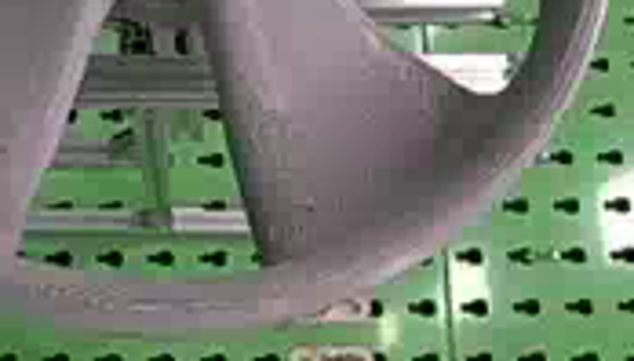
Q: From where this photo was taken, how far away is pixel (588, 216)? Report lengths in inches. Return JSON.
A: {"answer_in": 32.8}
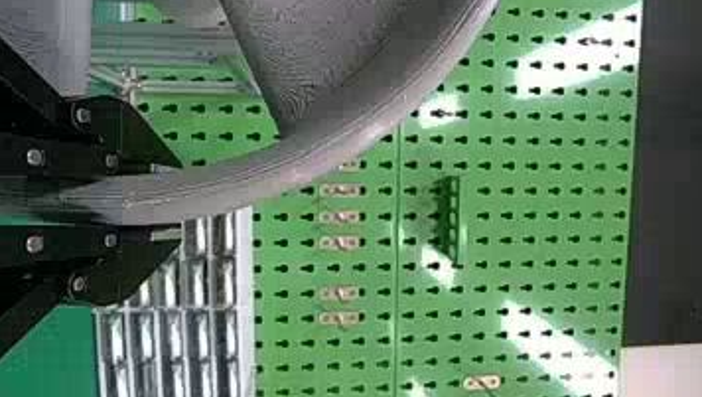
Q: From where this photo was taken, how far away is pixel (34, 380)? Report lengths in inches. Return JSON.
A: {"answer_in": 20.3}
